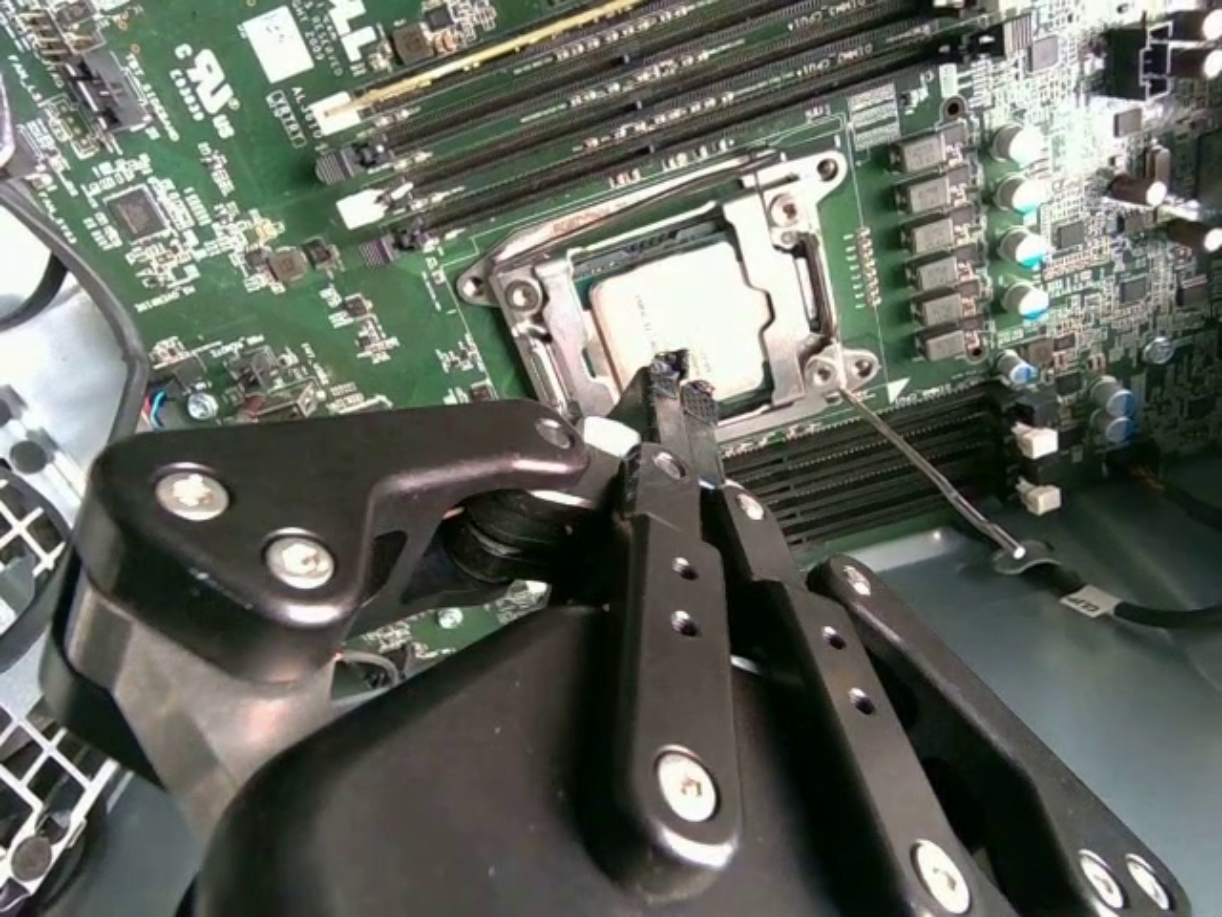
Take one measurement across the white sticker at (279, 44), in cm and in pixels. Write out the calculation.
Actual size ≈ 1.1 cm
Endpoints: (257, 55), (300, 35)
Size in the image = √((300 − 257)² + (55 − 35)²) = 47 px
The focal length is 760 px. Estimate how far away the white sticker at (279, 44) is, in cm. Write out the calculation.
Depth = focal length × actual size ÷ size in the image = 760 × 1.1 ÷ 47 = 17.8 cm
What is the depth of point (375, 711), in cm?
6.8
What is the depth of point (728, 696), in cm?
7.7
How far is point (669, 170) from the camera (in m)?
0.19
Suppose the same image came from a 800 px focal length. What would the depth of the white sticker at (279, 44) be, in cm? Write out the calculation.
Depth = focal length × actual size ÷ size in the image = 800 × 1.1 ÷ 47 = 18.7 cm
